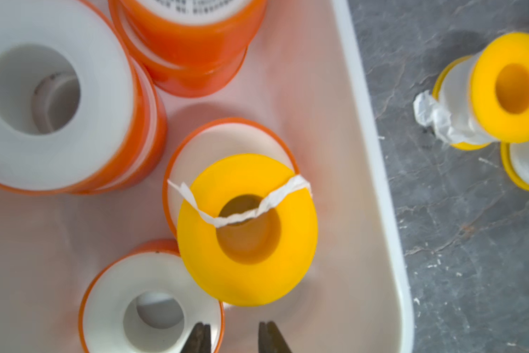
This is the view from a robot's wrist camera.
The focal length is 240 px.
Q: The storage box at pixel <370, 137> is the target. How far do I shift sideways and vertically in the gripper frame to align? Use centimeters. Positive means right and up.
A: +4.9, +6.7
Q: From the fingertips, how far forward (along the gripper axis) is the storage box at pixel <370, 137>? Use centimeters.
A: 2.3
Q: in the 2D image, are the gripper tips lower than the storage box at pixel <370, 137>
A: yes
